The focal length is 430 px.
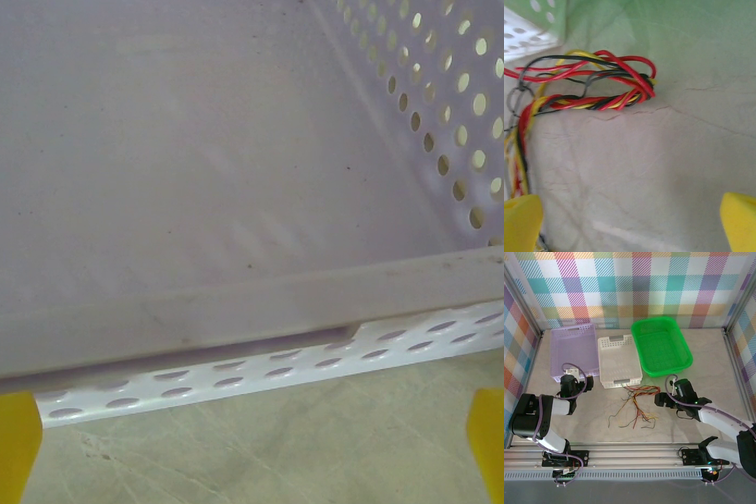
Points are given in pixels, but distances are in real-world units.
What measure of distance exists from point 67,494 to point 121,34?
254mm

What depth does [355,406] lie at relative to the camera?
0.465ft

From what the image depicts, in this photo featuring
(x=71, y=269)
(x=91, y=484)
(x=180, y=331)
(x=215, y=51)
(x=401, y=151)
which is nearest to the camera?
(x=180, y=331)

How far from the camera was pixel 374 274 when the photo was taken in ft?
0.272

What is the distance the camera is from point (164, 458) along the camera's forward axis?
130 millimetres

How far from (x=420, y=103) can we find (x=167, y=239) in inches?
5.01

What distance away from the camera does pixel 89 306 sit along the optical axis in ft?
0.245

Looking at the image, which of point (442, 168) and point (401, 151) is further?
point (401, 151)

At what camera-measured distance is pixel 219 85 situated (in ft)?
0.785

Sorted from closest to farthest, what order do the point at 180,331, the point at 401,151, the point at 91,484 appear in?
the point at 180,331 → the point at 91,484 → the point at 401,151

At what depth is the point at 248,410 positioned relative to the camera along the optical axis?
0.139m

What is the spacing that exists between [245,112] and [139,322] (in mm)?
174

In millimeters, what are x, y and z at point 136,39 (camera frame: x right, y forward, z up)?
(-72, 264, 132)

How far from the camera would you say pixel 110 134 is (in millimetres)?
211

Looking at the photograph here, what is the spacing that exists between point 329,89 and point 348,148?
5.0 centimetres

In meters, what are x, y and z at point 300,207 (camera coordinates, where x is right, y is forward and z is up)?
(0.021, 0.189, 0.020)

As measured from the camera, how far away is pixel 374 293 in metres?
0.082

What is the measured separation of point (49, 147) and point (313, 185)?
5.01 inches

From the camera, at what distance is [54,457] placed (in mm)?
128

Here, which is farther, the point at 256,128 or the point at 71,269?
the point at 256,128

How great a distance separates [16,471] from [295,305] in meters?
0.066

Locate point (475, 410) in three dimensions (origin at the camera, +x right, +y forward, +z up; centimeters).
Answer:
(4.9, 9.2, -3.5)

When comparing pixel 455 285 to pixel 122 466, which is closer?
pixel 455 285
